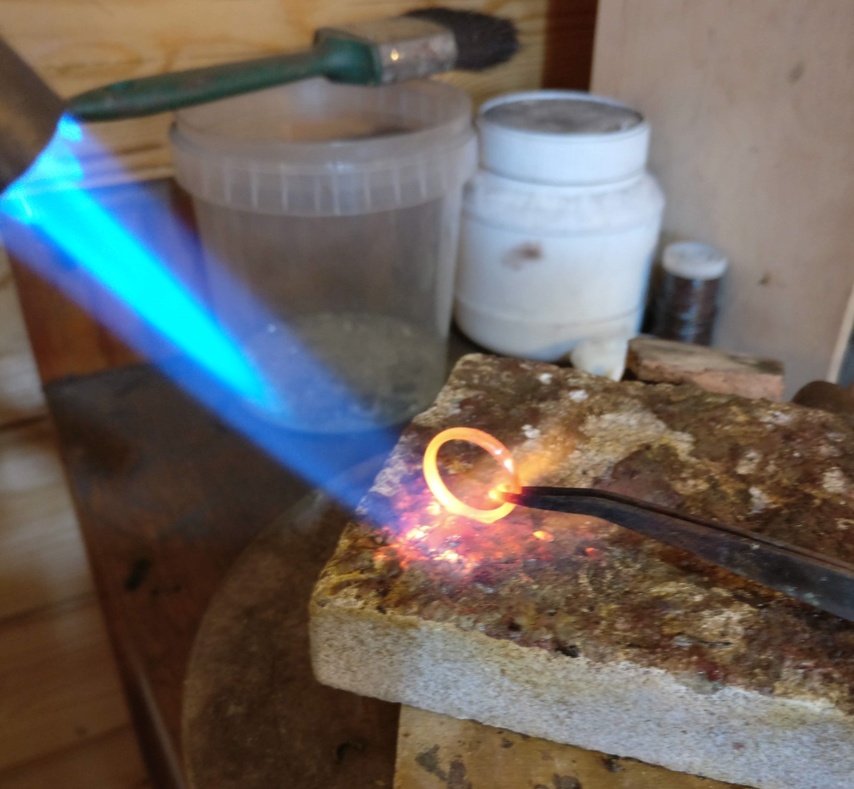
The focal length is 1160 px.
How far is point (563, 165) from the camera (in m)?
0.52
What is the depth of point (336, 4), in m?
0.54
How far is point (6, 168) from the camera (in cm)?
34.9
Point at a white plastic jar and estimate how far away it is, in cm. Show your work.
Location: (558, 229)
Opposite edges: (550, 360), (565, 91)
Apparent size = sqrt((565 - 550)**2 + (360 - 91)**2) = 269 px
True size ~ 12.6 cm
Distance from the camera = focal length * true size / apparent size = 1160 * 12.6 / 269 = 54.3 cm
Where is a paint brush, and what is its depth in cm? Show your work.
Location: (324, 59)
Opposite edges: (67, 107), (515, 28)
Apparent size = sqrt((515 - 67)**2 + (107 - 28)**2) = 455 px
True size ~ 18.8 cm
Distance from the camera = focal length * true size / apparent size = 1160 * 18.8 / 455 = 47.9 cm
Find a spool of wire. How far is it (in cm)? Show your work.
Location: (688, 292)
Opposite edges: (681, 341), (698, 242)
Apparent size = sqrt((698 - 681)**2 + (341 - 242)**2) = 100 px
True size ~ 4.8 cm
Distance from the camera = focal length * true size / apparent size = 1160 * 4.8 / 100 = 55.7 cm
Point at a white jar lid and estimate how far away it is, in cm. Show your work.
Location: (561, 138)
Opposite edges: (479, 132), (648, 144)
Apparent size = sqrt((648 - 479)**2 + (144 - 132)**2) = 169 px
True size ~ 7.8 cm
Distance from the camera = focal length * true size / apparent size = 1160 * 7.8 / 169 = 53.5 cm
